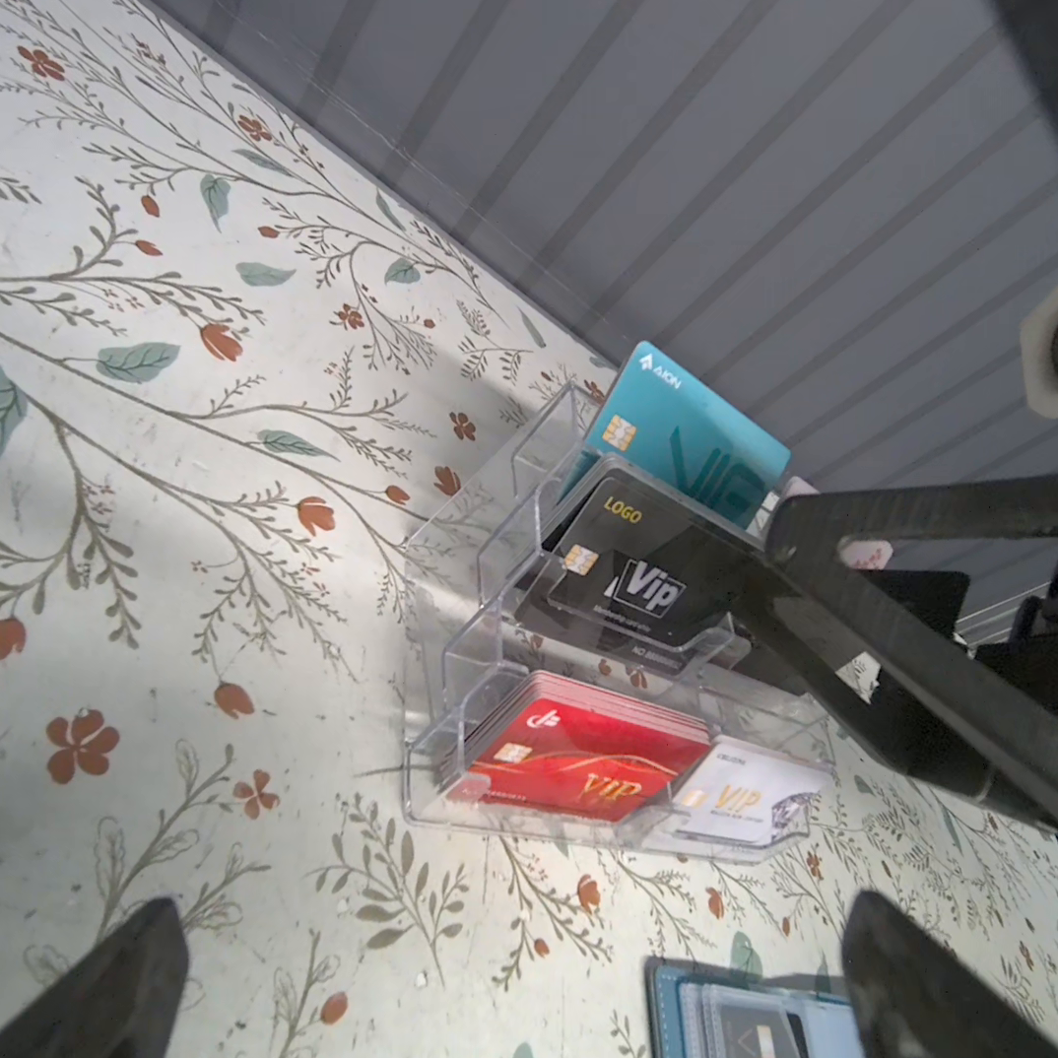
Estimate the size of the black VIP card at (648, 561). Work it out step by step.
Physical size ≈ 5.8 cm
Opposite edges: (599, 651), (682, 502)
Size in the image = √((682 − 599)² + (651 − 502)²) = 171 px
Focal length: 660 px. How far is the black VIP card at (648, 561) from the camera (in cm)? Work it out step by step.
Distance = focal length × physical size / size in the image = 660 × 5.8 / 171 = 22.4 cm
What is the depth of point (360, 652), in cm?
23.1
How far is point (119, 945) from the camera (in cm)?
8.2
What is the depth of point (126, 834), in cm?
16.3
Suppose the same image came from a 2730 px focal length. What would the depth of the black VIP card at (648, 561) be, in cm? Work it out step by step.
Distance = focal length × physical size / size in the image = 2730 × 5.8 / 171 = 92.6 cm
